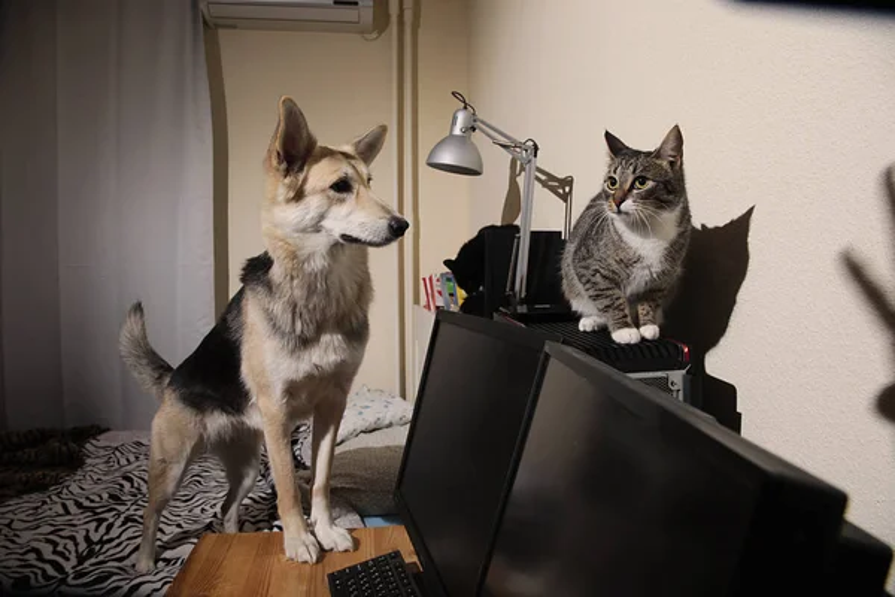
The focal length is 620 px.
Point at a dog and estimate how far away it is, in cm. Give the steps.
Position in the image: (276, 339)
Endpoints: (151, 567), (375, 129)
Size in pixels = sqrt((375 - 151)**2 + (567 - 129)**2) = 492 px
True size ~ 92.8 cm
Depth = focal length * true size / size in pixels = 620 * 92.8 / 492 = 116.9 cm
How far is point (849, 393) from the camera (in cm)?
68.2
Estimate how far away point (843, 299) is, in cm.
68.9
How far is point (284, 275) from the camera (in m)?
1.158
